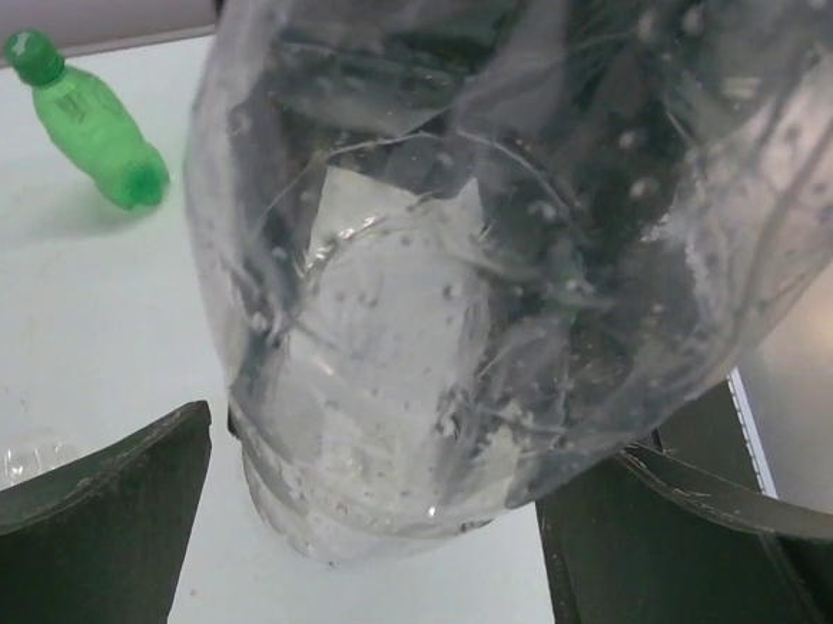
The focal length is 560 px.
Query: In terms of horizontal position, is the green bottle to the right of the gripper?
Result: nope
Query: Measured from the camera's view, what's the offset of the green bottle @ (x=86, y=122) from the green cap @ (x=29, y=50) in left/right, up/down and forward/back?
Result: right: 1 cm, then down: 2 cm, then forward: 5 cm
